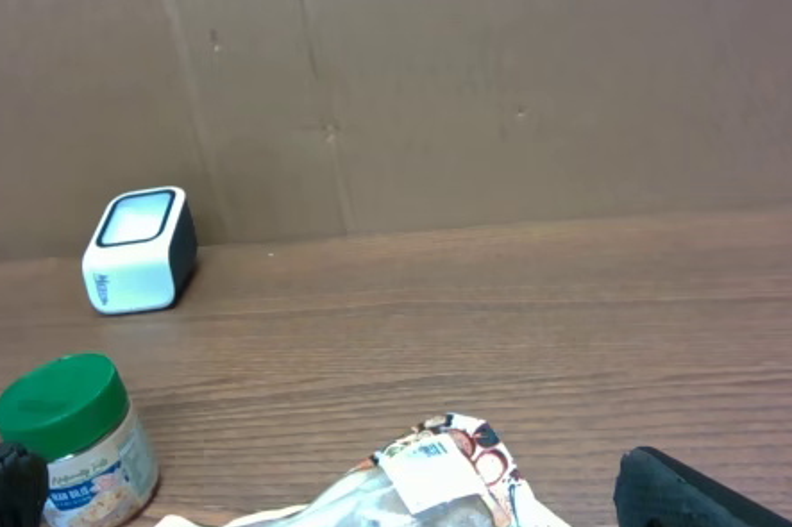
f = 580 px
Keeping the snack bag at <431, 517> where it is, which way must the white box-shaped scanner at <138, 263> be moved to reach it, right or left?
right

the move from the snack bag at <431, 517> to the jar at <63, 409> in camera left/right, up/down, forward/back? Use millimetres. Use signs: + is left and down and forward.
185, -39, 37

Does the jar at <63, 409> need to move down or up in the image so that it reaches the white box-shaped scanner at <138, 263>?
up

If a person carried the white box-shaped scanner at <138, 263> to the jar at <63, 409>, would they be moving it farther from the camera or closer to the camera?
closer

Is the width of the white box-shaped scanner at <138, 263> under 59 mm? Yes or no?
no

